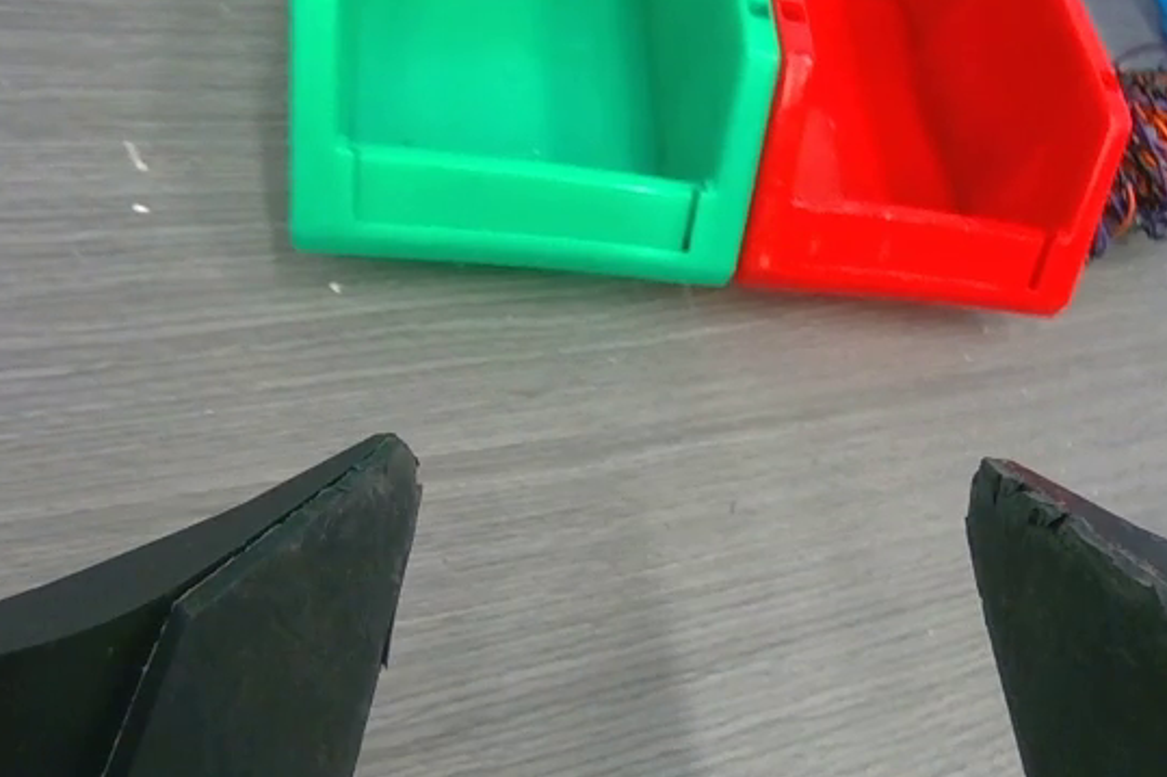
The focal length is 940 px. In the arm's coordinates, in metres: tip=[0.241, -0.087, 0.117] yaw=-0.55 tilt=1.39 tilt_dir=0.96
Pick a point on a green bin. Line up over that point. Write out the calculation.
Green bin: at (538, 33)
Where the gripper would land: (557, 628)
Offset right in the picture ≈ -0.023 m
Offset up in the picture ≈ 0.203 m
Picture right, in the arm's axes = (cos(yaw), sin(yaw)) = (cos(-0.55), sin(-0.55)) = (0.853, -0.523)
Picture up, in the arm's axes = (-sin(yaw), cos(yaw)) = (0.523, 0.853)
Move = offset right × picture right + offset up × picture up = -0.023 × (0.853, -0.523) + 0.203 × (0.523, 0.853) = (0.087, 0.185) m
Target = tip + move = (0.241, -0.087) + (0.087, 0.185) = (0.328, 0.098) m
Distance to move = √(0.087² + 0.185²) = 0.204 m
Lined up to begin with (within 0.02 m)? 0.204 ≥ 0.02, so no
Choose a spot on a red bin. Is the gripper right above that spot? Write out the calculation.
Red bin: at (947, 135)
Where the gripper would land: (557, 628)
Offset right in the picture ≈ 0.138 m
Offset up in the picture ≈ 0.198 m
Picture right, in the arm's axes = (cos(yaw), sin(yaw)) = (cos(-0.55), sin(-0.55)) = (0.853, -0.523)
Picture up, in the arm's axes = (-sin(yaw), cos(yaw)) = (0.523, 0.853)
Move = offset right × picture right + offset up × picture up = 0.138 × (0.853, -0.523) + 0.198 × (0.523, 0.853) = (0.221, 0.097) m
Target = tip + move = (0.241, -0.087) + (0.221, 0.097) = (0.462, 0.010) m
Distance to move = √(0.221² + 0.097²) = 0.241 m
Lined up (within 0.02 m)? 0.241 ≥ 0.02, so no
